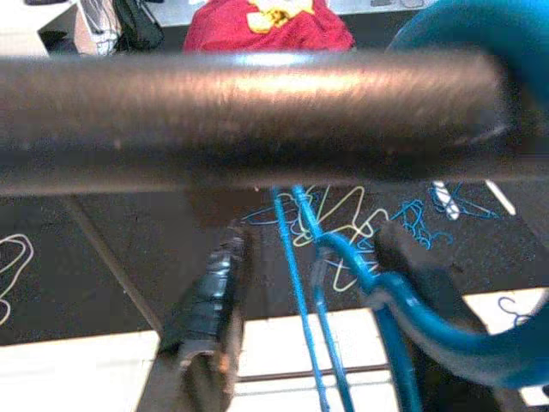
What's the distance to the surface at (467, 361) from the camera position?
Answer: Approximately 2.7 in.
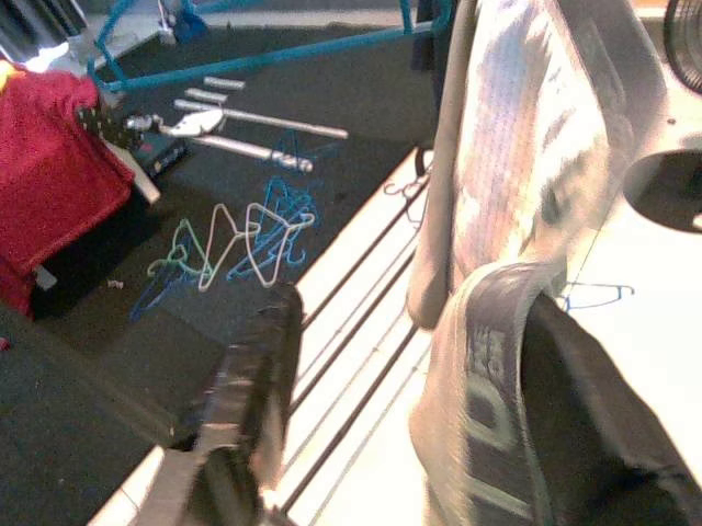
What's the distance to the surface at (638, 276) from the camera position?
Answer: Approximately 37.2 in.
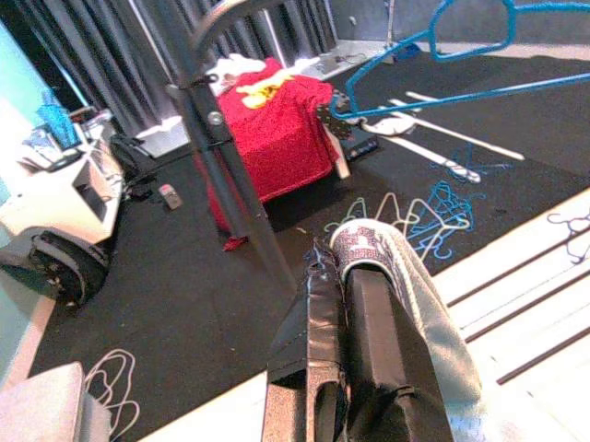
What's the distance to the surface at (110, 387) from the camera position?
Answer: Approximately 47.8 in.
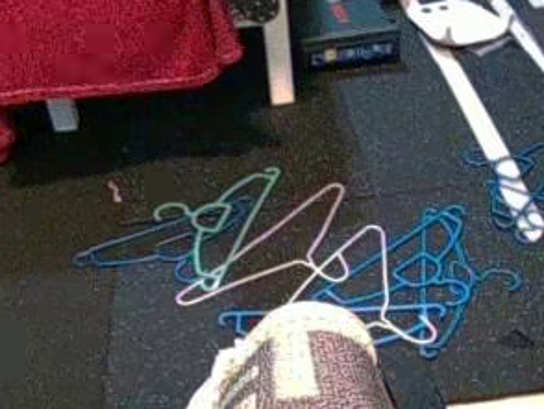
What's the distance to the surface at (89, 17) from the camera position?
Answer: Approximately 47.4 in.
